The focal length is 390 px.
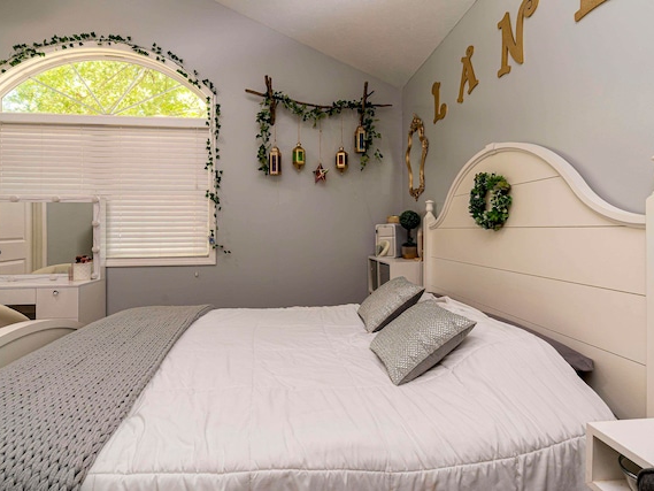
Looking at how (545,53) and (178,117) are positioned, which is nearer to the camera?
(545,53)

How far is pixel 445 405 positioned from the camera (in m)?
1.11

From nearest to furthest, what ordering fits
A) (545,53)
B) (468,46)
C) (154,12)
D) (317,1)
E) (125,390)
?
(125,390)
(545,53)
(468,46)
(317,1)
(154,12)

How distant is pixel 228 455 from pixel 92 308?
2.60m

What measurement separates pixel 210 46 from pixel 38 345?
8.32 ft

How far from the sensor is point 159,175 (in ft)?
10.6

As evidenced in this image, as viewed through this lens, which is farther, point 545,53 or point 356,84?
point 356,84

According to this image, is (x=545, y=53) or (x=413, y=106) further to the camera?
(x=413, y=106)

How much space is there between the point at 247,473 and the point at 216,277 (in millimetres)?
2482

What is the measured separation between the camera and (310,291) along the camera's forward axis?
331 cm

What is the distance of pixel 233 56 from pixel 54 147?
160 centimetres

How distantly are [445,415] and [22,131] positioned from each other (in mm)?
3667

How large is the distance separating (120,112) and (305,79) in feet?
5.06

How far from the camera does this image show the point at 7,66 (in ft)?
10.1

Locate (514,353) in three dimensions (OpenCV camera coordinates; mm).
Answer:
(603, 347, 1248)

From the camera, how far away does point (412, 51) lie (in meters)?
2.80

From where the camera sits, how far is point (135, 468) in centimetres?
88

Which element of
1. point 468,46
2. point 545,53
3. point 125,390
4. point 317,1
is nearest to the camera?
point 125,390

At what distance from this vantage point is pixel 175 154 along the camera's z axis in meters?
3.24

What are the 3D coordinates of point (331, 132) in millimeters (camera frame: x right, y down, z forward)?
(41, -949, 3299)

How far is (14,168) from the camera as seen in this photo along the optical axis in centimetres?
312

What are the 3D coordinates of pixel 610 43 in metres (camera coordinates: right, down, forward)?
(0.90, -0.64, 1.23)

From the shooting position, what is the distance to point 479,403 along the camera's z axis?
1.11 meters
